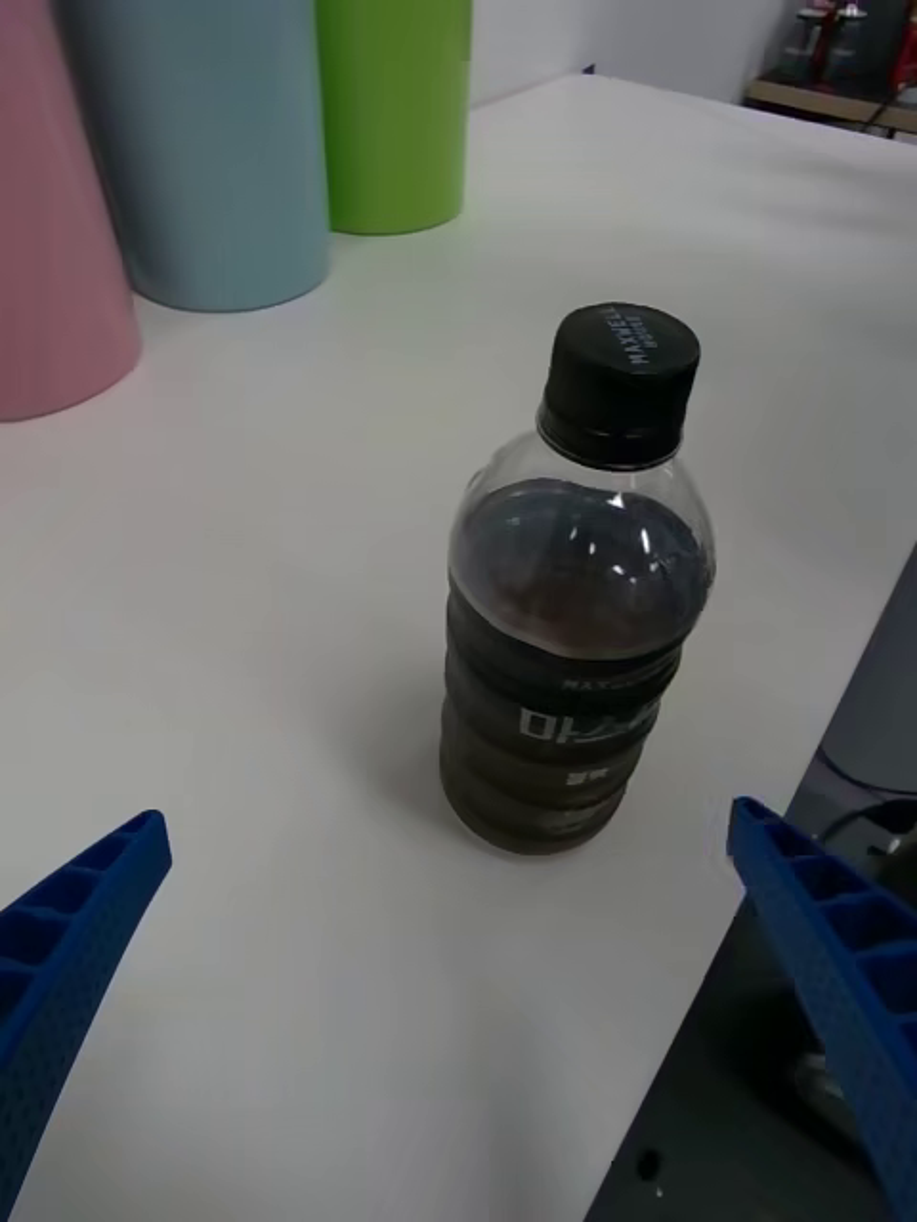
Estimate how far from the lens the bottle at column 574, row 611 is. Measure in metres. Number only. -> 0.176
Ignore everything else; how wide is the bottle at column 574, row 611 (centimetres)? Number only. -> 6.6
